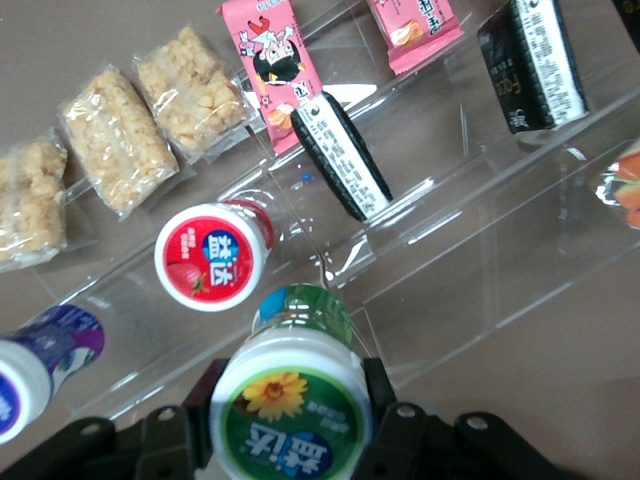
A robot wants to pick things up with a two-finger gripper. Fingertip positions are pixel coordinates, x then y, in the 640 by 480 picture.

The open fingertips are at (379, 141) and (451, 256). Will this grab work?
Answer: No

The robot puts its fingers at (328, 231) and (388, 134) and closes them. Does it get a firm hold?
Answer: Yes

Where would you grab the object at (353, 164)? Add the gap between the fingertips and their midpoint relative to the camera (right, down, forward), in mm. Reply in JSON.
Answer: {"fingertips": [[306, 185], [376, 137]], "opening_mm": 53, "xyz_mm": [11, -50, 242]}

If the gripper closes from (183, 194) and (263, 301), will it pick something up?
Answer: Yes

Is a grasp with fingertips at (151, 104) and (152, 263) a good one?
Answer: No

